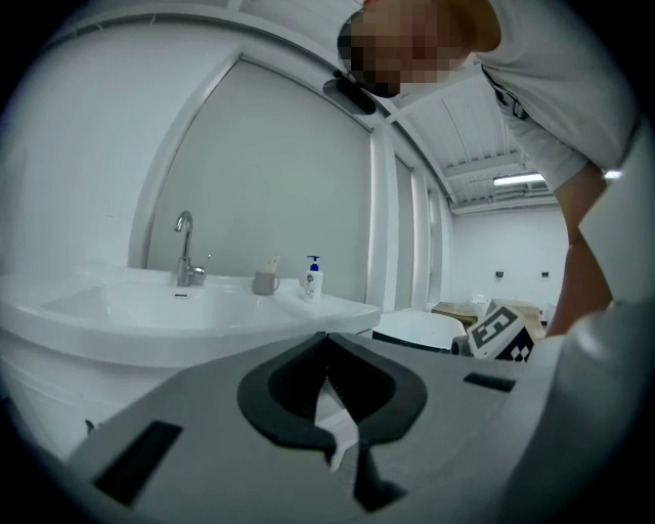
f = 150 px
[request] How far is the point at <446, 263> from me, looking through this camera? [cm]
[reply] 264.9
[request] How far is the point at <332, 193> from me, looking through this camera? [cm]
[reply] 118.3
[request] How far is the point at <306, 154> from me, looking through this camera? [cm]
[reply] 102.3
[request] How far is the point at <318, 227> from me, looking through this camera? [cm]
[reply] 111.4
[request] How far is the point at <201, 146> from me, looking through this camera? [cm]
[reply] 59.9
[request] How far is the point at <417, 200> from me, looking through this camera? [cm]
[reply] 210.6
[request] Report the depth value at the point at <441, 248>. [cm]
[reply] 244.3
